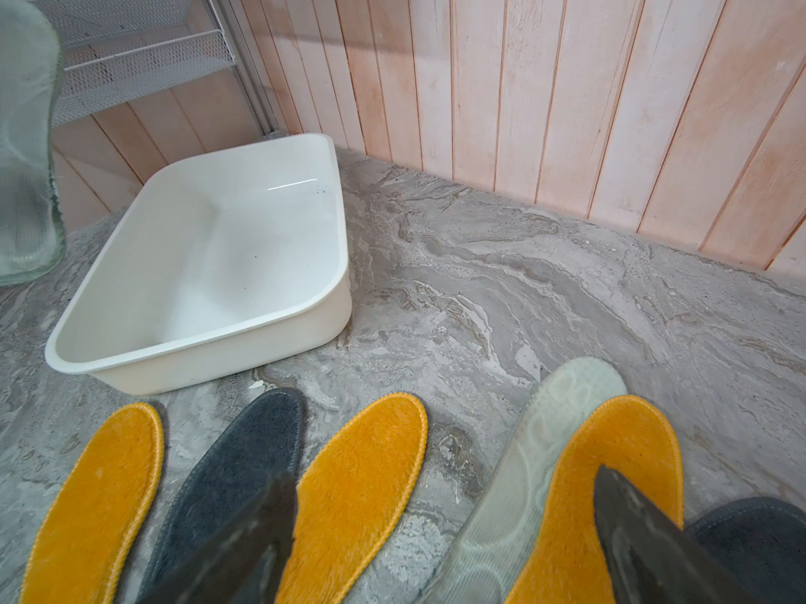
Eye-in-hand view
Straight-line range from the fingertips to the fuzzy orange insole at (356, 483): 7.3 in.
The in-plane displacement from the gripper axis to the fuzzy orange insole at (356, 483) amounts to 2.8 in left and 5.4 in down.
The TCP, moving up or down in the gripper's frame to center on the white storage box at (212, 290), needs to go 3.2 in down.
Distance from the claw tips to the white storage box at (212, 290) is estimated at 16.4 in.
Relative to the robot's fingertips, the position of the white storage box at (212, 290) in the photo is higher.
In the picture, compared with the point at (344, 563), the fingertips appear higher.
